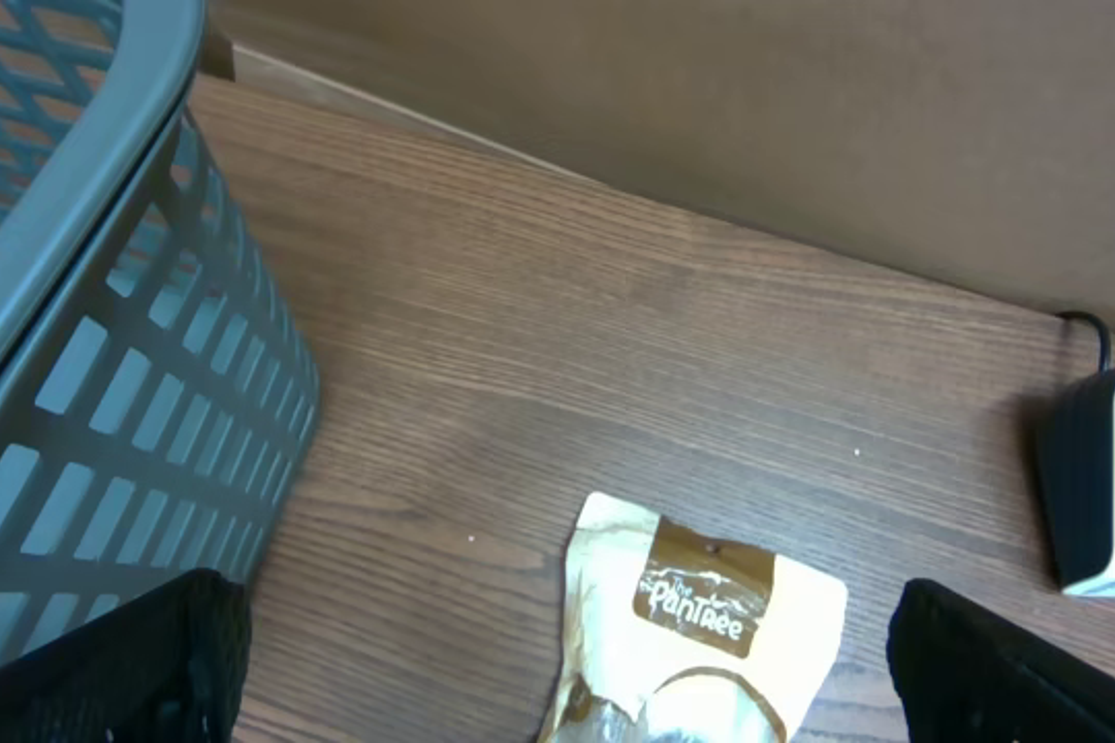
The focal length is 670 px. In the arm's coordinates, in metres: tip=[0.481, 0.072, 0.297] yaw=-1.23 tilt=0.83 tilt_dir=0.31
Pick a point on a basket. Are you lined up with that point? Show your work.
Basket: at (108, 370)
Where the gripper would land if it went straight down: (541, 631)
Gap right in the picture ≈ -0.123 m
Gap up in the picture ≈ 0.066 m
Picture right, in the arm's axes = (cos(yaw), sin(yaw)) = (cos(-1.23), sin(-1.23)) = (0.334, -0.942)
Picture up, in the arm's axes = (-sin(yaw), cos(yaw)) = (0.942, 0.334)
Move = gap right · picture right + gap up · picture up = -0.123 · (0.334, -0.942) + 0.066 · (0.942, 0.334) = (0.021, 0.138) m
Target = tip + move = (0.481, 0.072) + (0.021, 0.138) = (0.502, 0.210) m
Length of the move = √(0.021² + 0.138²) = 0.140 m
Lined up (within 0.02 m)? 0.140 ≥ 0.02, so no
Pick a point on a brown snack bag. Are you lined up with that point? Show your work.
Brown snack bag: at (705, 620)
Where the gripper would land if it went straight down: (541, 631)
Gap right in the picture ≈ 0.087 m
Gap up in the picture ≈ 0.006 m
Picture right, in the arm's axes = (cos(yaw), sin(yaw)) = (cos(-1.23), sin(-1.23)) = (0.334, -0.942)
Picture up, in the arm's axes = (-sin(yaw), cos(yaw)) = (0.942, 0.334)
Move = gap right · picture right + gap up · picture up = 0.087 · (0.334, -0.942) + 0.006 · (0.942, 0.334) = (0.035, -0.080) m
Target = tip + move = (0.481, 0.072) + (0.035, -0.080) = (0.516, -0.008) m
Length of the move = √(0.035² + (-0.080)²) = 0.087 m
Lined up (within 0.02 m)? 0.087 ≥ 0.02, so no
